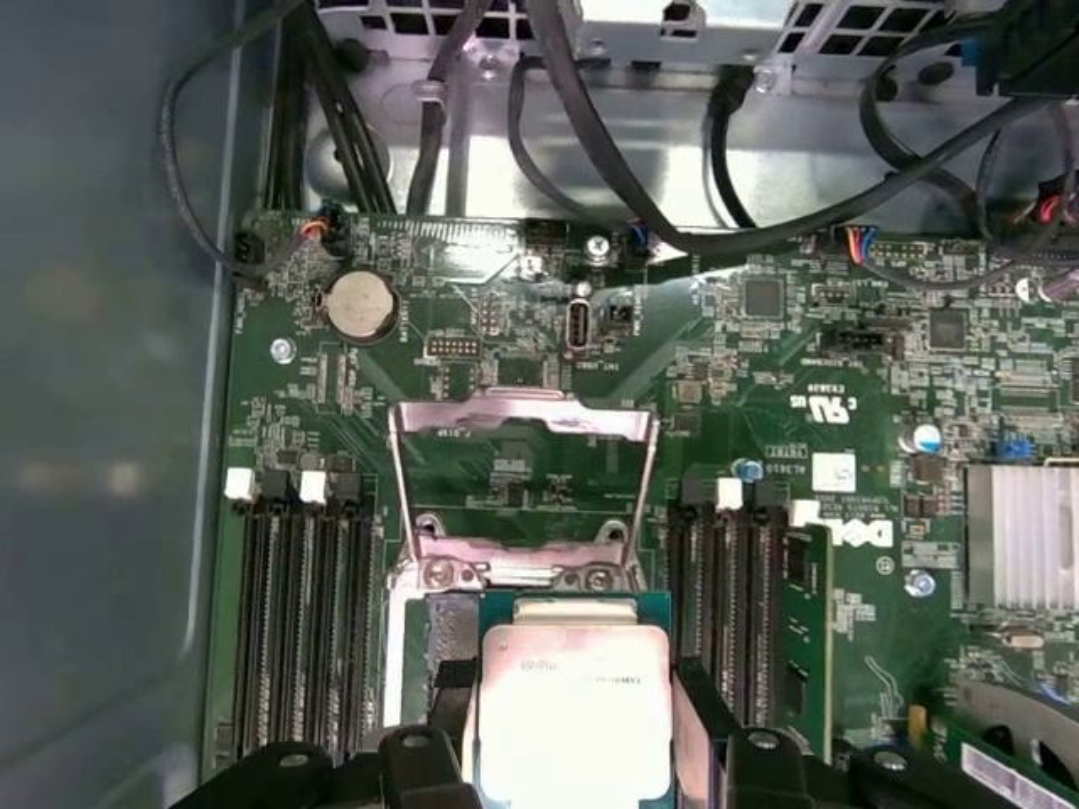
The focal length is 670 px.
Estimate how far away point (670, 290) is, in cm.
20.7
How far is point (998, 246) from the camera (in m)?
0.20
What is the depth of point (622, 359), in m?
0.20
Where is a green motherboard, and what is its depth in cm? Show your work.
Pixel: (815, 403)
Opposite edges: (228, 496), (966, 496)
Span in pixels = 966 − 228 = 738 px
Actual span ≈ 21.7 cm
Depth = focal length × actual span / span in pixels = 670 × 21.7 / 738 = 19.7 cm
